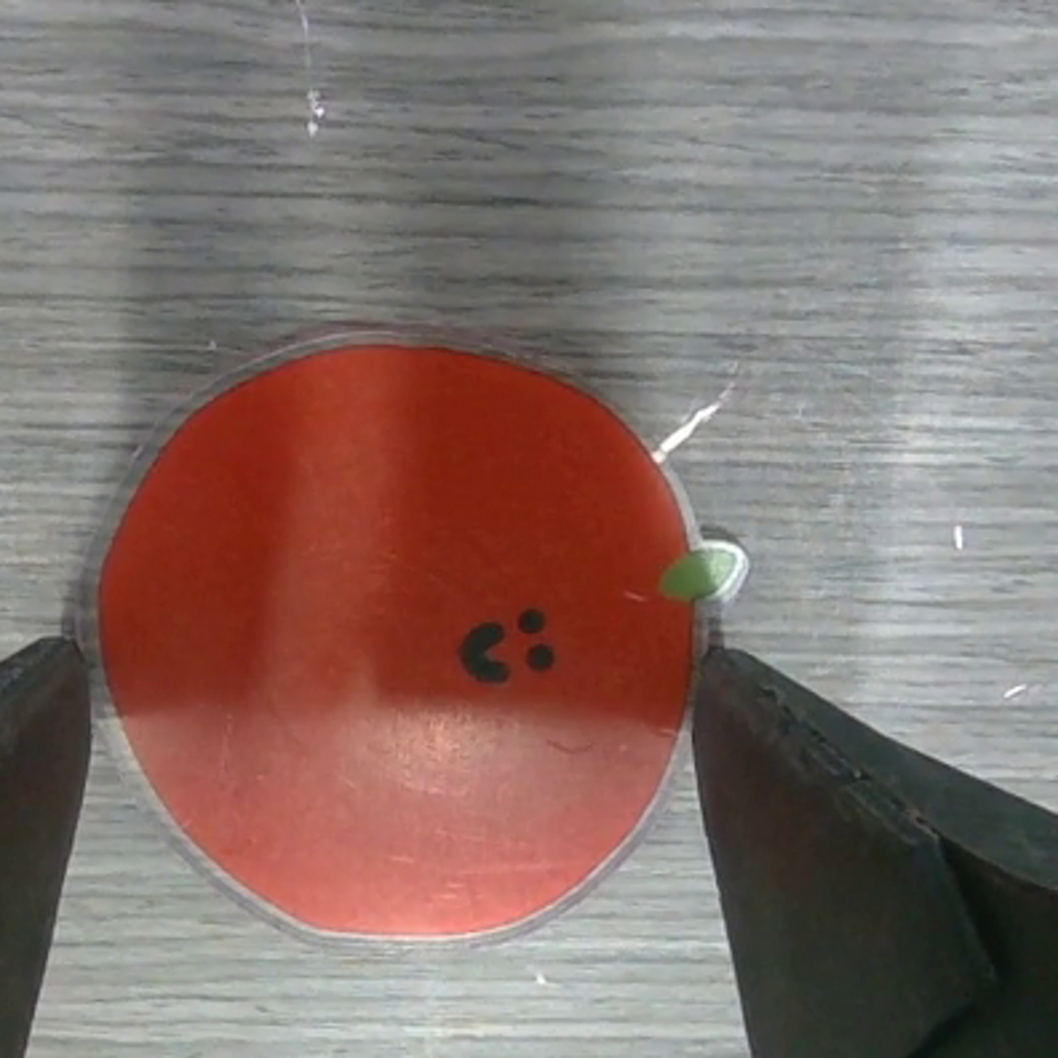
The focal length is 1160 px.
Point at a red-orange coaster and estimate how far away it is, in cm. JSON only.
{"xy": [402, 647], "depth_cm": 14.8}
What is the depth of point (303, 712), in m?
0.15
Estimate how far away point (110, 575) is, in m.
0.15
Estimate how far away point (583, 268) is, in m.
0.13
